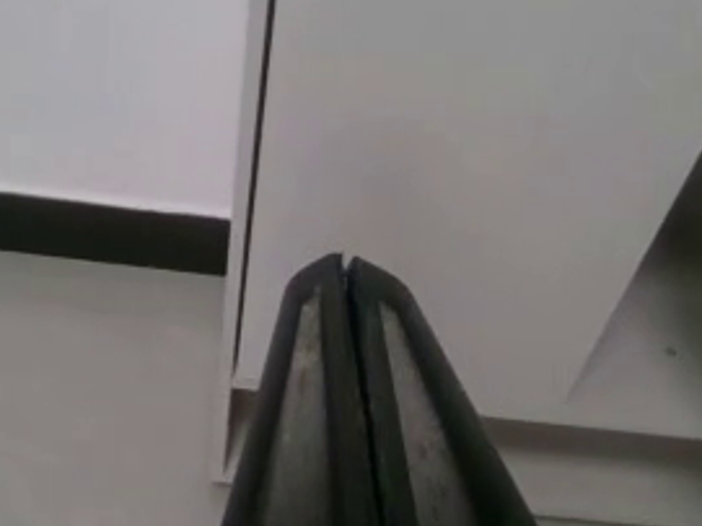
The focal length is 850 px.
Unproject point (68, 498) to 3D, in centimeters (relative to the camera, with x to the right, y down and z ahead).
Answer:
(-19.8, 16.5, 56.4)

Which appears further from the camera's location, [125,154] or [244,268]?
[125,154]

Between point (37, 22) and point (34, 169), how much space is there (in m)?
0.12

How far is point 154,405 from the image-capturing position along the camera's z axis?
2.058 feet

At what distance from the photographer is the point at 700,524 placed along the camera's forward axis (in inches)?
25.82

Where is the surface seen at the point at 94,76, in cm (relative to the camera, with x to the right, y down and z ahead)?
(-19.3, -13.9, 62.5)

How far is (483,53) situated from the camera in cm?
38.4

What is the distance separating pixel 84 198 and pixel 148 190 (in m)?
0.06

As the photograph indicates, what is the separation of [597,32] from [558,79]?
25mm

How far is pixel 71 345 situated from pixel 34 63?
0.22 m

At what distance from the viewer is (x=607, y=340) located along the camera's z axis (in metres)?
0.60

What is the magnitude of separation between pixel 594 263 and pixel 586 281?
13 mm

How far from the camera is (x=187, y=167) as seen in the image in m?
0.68

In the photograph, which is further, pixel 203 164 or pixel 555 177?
pixel 203 164

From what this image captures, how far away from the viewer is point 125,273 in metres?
0.70

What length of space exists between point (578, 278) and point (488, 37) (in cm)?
15.4

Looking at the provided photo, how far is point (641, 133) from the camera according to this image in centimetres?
41.2

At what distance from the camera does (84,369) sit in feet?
2.10

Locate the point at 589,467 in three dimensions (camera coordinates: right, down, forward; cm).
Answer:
(18.3, 16.0, 66.3)

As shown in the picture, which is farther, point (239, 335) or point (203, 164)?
point (203, 164)

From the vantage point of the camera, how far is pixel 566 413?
55.5 centimetres
